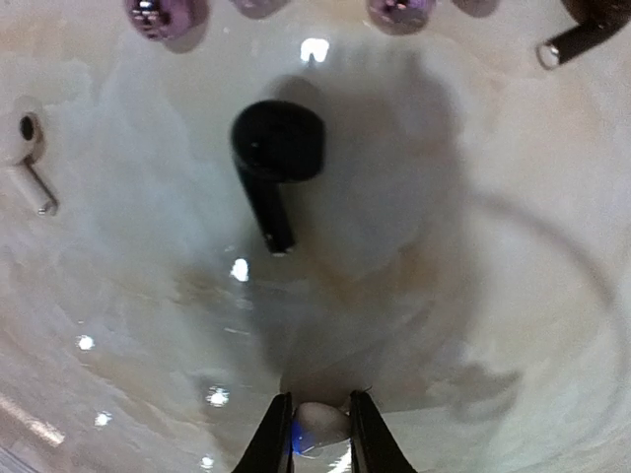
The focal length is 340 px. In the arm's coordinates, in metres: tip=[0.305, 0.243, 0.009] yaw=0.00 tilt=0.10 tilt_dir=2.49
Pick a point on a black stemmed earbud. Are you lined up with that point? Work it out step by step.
Black stemmed earbud: pixel (277, 135)
Where the gripper would land: (320, 408)
Offset right in the picture ≈ -0.006 m
Offset up in the picture ≈ 0.078 m
Picture right, in the arm's axes = (cos(yaw), sin(yaw)) = (cos(0.00), sin(0.00)) = (1.000, 0.000)
Picture up, in the arm's axes = (-sin(yaw), cos(yaw)) = (0.000, 1.000)
Move = offset right × picture right + offset up × picture up = -0.006 × (1.000, 0.000) + 0.078 × (0.000, 1.000) = (-0.006, 0.078) m
Goal = tip + move = (0.305, 0.243) + (-0.006, 0.078) = (0.299, 0.321) m
Distance to move = √((-0.006)² + 0.078²) = 0.078 m
Lined up (within 0.02 m)? 0.078 ≥ 0.02, so no
